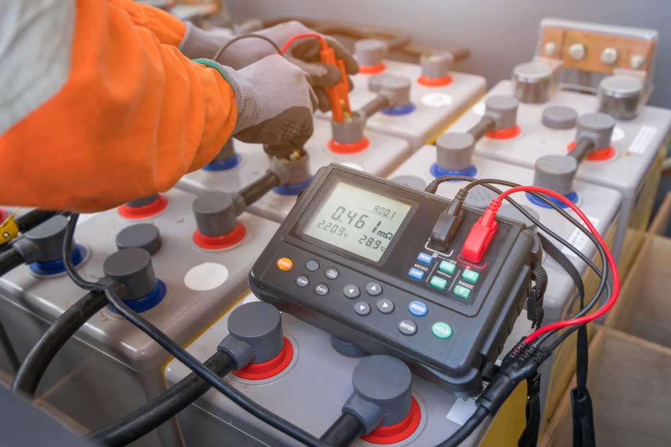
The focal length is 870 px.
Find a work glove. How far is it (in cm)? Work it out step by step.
Pixel: (264, 48)
Opposite edges: (184, 37), (358, 68)
Size in the image = sqrt((358 - 184)^2 + (68 - 37)^2) = 177 px
Physical size: about 26.6 cm
Distance from the camera = focal length * physical size / size in the image = 870 * 26.6 / 177 = 130.7 cm
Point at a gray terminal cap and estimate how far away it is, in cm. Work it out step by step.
Pixel: (380, 391)
Opposite edges: (366, 433), (390, 356)
Size in the image = sqrt((390 - 366)^2 + (433 - 356)^2) = 81 px
Physical size: about 8.2 cm
Distance from the camera = focal length * physical size / size in the image = 870 * 8.2 / 81 = 88.1 cm
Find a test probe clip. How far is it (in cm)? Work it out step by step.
Pixel: (334, 90)
Opposite edges: (308, 33), (350, 116)
Size in the image = sqrt((350 - 308)^2 + (116 - 33)^2) = 93 px
Physical size: about 14.3 cm
Distance from the camera = focal length * physical size / size in the image = 870 * 14.3 / 93 = 133.8 cm
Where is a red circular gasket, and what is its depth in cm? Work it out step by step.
Pixel: (268, 364)
Opposite edges: (241, 378), (292, 352)
Size in the image = sqrt((292 - 241)^2 + (378 - 352)^2) = 57 px
Physical size: about 6.3 cm
Distance from the camera = focal length * physical size / size in the image = 870 * 6.3 / 57 = 96.2 cm
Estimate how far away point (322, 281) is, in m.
0.969
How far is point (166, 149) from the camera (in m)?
0.916
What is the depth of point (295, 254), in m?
0.995
